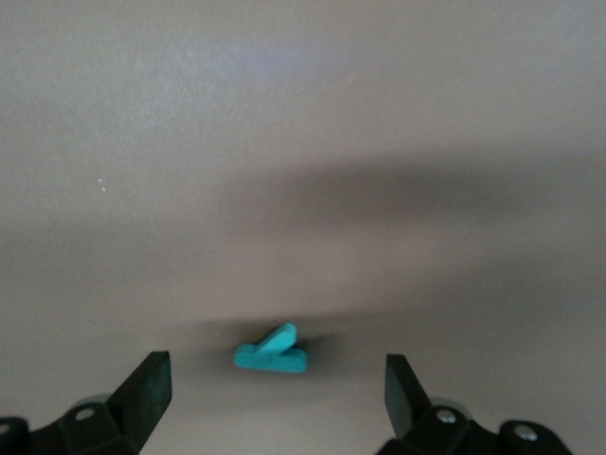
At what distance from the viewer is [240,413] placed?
19.4cm

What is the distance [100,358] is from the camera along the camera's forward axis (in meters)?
0.189

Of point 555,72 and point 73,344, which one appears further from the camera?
point 73,344

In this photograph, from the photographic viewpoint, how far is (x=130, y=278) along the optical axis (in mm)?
178

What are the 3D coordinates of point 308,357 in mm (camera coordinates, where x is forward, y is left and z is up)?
(185, -1, -65)

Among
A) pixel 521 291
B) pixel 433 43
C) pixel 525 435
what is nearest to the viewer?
pixel 525 435

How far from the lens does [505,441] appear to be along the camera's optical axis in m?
0.094

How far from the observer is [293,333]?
6.87 inches

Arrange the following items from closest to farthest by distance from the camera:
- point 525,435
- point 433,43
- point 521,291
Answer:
1. point 525,435
2. point 433,43
3. point 521,291

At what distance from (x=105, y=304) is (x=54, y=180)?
0.064 metres

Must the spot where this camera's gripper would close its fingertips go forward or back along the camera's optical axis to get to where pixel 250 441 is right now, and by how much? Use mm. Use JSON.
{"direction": "forward", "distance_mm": 34}

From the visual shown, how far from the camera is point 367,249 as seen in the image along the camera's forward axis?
170 millimetres

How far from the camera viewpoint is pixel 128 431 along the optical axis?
0.374 feet

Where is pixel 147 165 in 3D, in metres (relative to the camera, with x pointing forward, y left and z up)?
(0.165, 0.072, 0.029)

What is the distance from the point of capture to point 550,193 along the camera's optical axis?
16.2 centimetres

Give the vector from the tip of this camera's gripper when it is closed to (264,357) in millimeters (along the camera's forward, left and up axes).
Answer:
(12, 9, -2)

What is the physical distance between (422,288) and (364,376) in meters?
0.055

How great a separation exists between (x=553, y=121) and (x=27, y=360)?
27.9 cm

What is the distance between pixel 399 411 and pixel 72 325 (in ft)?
0.535

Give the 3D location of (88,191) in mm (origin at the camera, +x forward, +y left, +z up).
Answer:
(169, 101, 17)

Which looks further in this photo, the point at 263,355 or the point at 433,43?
the point at 263,355

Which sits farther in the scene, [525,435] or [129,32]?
[129,32]

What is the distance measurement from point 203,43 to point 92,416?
14.2 centimetres

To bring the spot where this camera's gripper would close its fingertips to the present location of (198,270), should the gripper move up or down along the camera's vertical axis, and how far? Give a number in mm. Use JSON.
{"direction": "up", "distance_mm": 40}

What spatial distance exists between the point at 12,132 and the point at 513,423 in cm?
22.2

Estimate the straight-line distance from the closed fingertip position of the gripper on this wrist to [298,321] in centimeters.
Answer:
2.3

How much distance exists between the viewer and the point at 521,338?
0.178m
